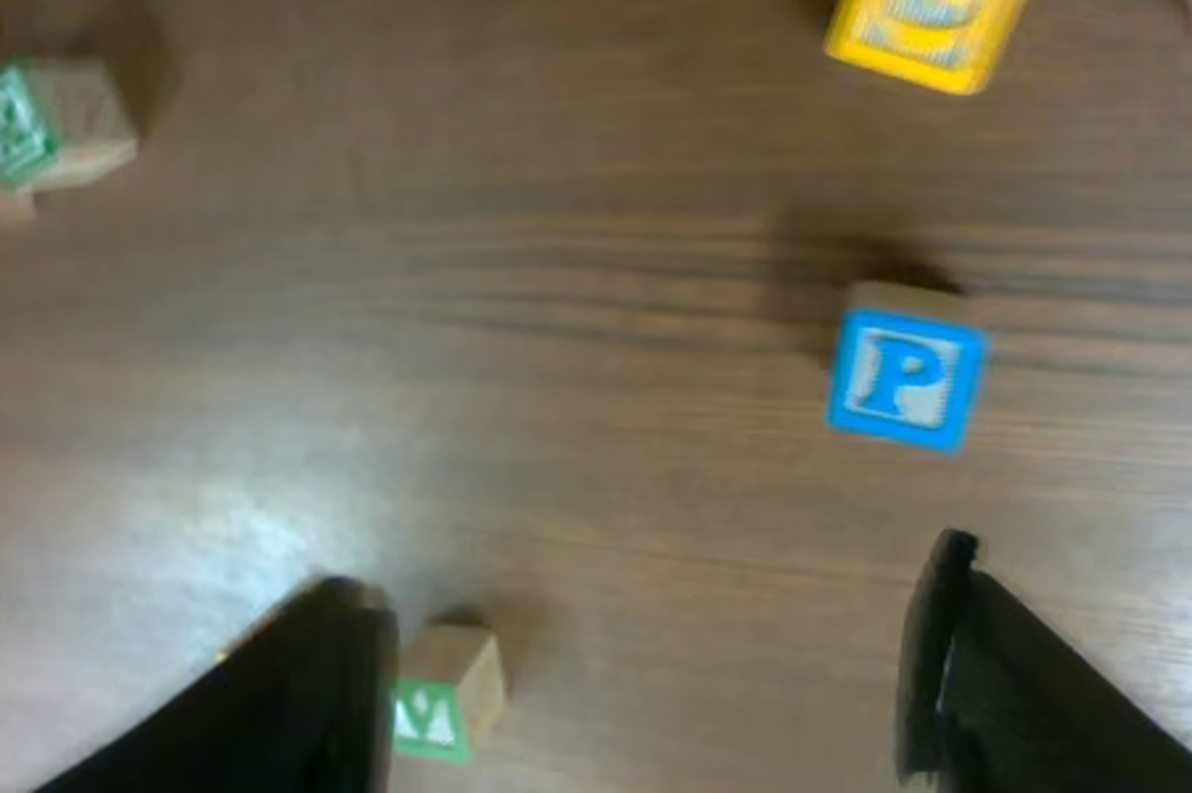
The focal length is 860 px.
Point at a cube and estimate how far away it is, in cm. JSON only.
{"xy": [910, 355], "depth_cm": 19.6}
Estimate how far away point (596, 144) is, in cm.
23.8
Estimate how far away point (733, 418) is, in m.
0.25
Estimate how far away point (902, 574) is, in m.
0.24
